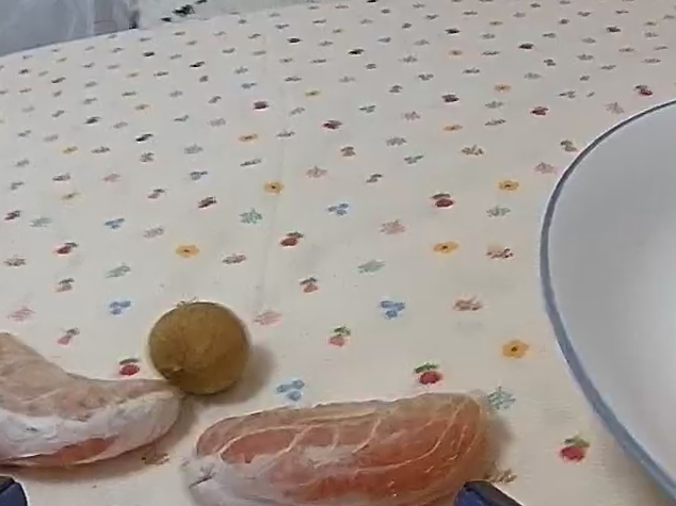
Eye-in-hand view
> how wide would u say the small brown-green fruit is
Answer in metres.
0.028 m
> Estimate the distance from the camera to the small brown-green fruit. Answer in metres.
0.210 m
